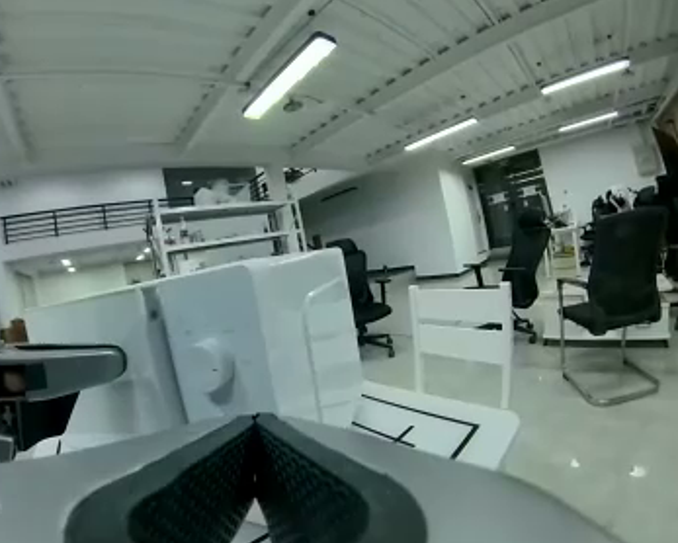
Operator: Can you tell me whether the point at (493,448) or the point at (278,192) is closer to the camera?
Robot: The point at (493,448), I think.
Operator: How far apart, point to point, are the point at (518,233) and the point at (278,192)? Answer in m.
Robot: Looks like 3.2 m.
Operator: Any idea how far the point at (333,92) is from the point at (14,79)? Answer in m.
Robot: Straight line: 3.2 m.
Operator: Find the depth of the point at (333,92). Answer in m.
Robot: That's 3.3 m.
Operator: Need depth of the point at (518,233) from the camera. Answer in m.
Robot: Around 2.8 m.
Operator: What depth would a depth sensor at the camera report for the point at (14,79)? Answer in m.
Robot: Depth: 1.1 m.
